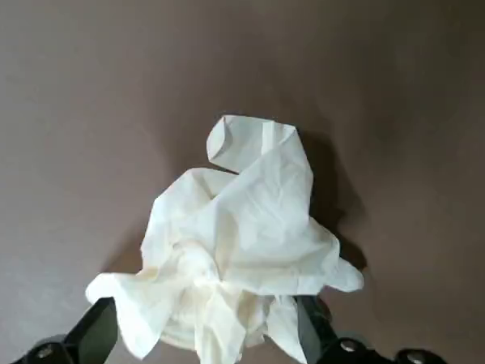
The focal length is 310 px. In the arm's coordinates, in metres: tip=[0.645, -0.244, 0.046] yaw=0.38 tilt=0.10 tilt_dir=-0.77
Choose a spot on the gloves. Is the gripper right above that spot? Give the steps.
Gloves: at (226, 245)
Spot straight below the gripper: (209, 291)
Offset right in the picture ≈ 0.008 m
Offset up in the picture ≈ 0.029 m
Picture right, in the arm's axes = (cos(yaw), sin(yaw)) = (cos(0.38), sin(0.38)) = (0.929, 0.371)
Picture up, in the arm's axes = (-sin(yaw), cos(yaw)) = (-0.371, 0.929)
Move = offset right · picture right + offset up · picture up = 0.008 · (0.929, 0.371) + 0.029 · (-0.371, 0.929) = (-0.003, 0.030) m
Target = tip + move = (0.645, -0.244) + (-0.003, 0.030) = (0.642, -0.214) m
Length of the move = √((-0.003)² + 0.030²) = 0.030 m
Lined up (within 0.02 m)? 0.030 ≥ 0.02, so no
